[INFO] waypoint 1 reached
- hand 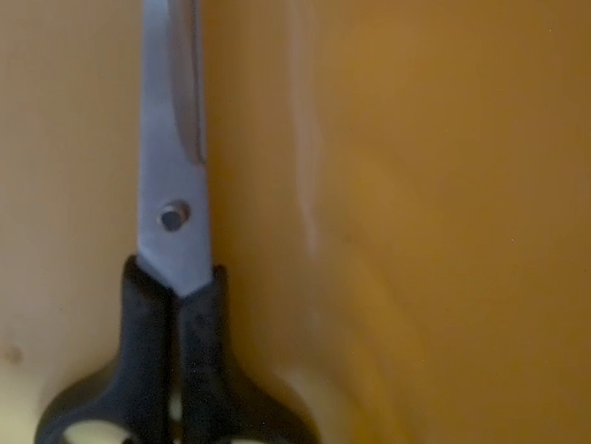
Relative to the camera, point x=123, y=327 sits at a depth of 7.4 cm.
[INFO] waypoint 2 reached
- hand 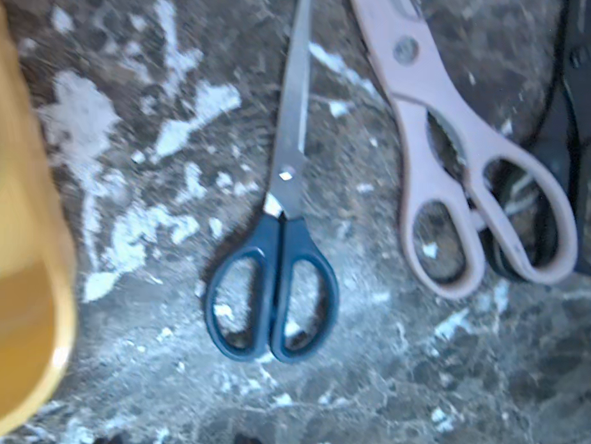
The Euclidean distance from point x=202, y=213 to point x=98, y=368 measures 9.4 cm.
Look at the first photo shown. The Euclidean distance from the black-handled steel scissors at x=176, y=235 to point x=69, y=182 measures 2.2 cm.
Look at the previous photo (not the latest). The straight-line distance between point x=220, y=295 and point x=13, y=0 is 5.7 cm.
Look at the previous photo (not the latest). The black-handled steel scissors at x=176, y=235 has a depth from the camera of 7.1 cm.
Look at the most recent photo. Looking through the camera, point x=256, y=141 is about 20.6 cm away.
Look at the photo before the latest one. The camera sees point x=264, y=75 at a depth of 6.9 cm.
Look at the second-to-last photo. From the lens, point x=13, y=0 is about 5.8 cm away.
